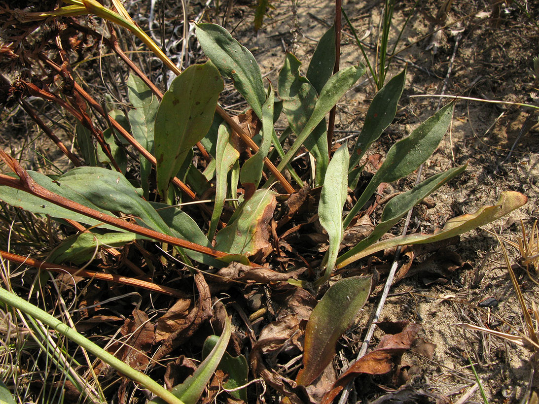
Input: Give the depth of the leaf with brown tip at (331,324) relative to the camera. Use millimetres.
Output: That's 314 millimetres.
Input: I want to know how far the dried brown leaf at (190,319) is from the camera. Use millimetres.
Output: 334 millimetres from the camera.
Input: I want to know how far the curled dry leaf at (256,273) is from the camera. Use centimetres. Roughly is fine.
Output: Its depth is about 33 centimetres.
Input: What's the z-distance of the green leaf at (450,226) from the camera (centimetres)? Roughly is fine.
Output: Depth: 34 centimetres.
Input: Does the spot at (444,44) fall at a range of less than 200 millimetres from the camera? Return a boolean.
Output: False
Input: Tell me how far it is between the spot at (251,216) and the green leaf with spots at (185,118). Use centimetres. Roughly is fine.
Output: 8 centimetres
